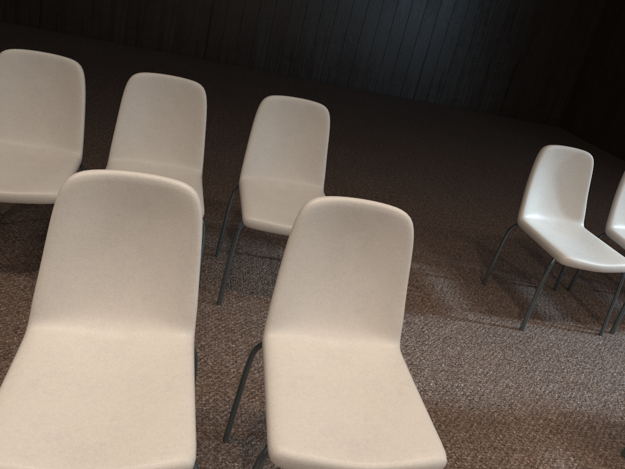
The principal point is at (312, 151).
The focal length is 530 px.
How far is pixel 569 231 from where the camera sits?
302 centimetres

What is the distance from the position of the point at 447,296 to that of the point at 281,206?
1.14m

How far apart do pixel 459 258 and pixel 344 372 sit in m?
2.08

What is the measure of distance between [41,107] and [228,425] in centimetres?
162

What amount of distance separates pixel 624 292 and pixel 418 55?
16.8 ft

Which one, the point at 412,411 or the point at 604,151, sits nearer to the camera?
the point at 412,411

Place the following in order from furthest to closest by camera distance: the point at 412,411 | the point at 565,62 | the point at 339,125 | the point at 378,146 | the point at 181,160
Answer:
the point at 565,62 → the point at 339,125 → the point at 378,146 → the point at 181,160 → the point at 412,411

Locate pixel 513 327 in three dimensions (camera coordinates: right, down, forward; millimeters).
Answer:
(1055, 922, 2816)

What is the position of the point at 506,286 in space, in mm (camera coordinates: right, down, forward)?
(1170, 811, 3220)

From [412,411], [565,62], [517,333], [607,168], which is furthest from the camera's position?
[565,62]

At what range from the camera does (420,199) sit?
14.0 ft

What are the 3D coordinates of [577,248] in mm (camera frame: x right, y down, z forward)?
(1399, 510, 2829)

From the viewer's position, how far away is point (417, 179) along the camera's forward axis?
4712mm

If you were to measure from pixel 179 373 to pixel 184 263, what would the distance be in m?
0.28

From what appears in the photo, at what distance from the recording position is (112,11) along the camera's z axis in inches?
279

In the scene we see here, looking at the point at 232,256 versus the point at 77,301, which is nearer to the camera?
the point at 77,301

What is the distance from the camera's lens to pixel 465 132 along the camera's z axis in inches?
273

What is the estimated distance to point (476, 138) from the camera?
6.74 meters

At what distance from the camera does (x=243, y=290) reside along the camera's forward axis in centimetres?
258

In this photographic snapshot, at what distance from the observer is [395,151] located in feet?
17.7

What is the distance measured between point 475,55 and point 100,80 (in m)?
5.46

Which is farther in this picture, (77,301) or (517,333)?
(517,333)

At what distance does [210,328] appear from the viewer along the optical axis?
89.6 inches
